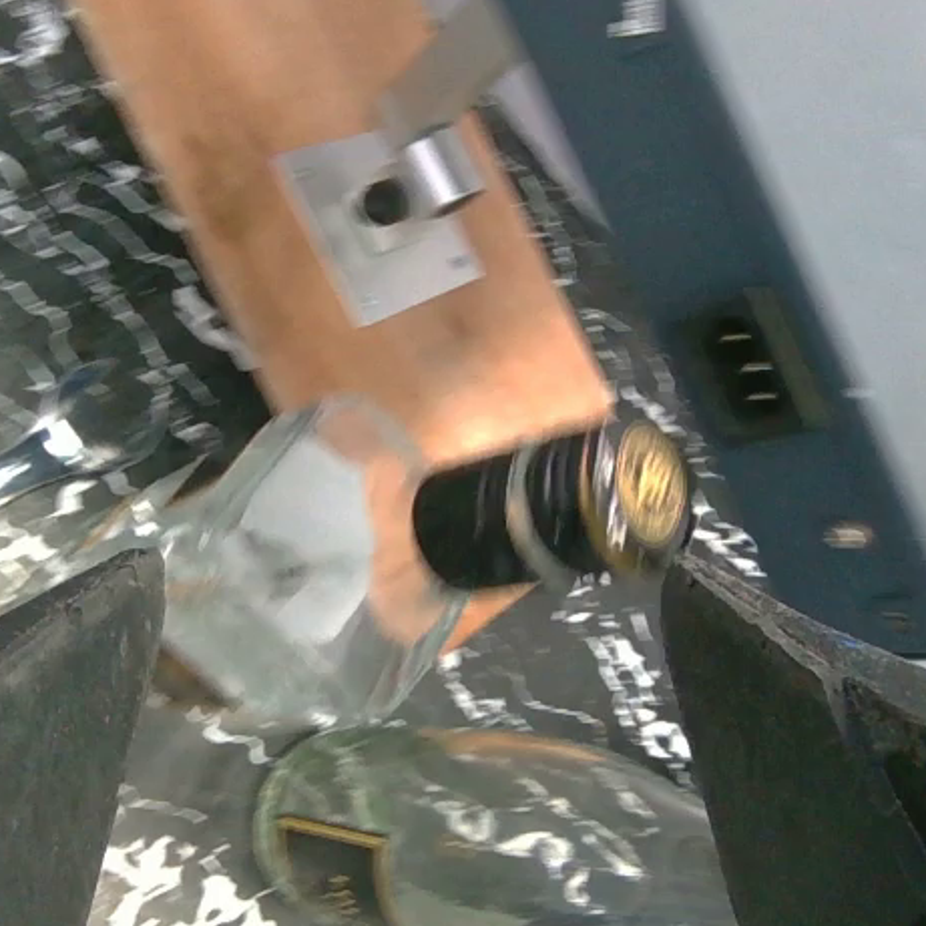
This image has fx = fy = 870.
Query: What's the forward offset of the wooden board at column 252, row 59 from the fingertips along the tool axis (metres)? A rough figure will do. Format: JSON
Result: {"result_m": 0.37}
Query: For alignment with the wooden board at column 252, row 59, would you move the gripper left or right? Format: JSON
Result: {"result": "left"}
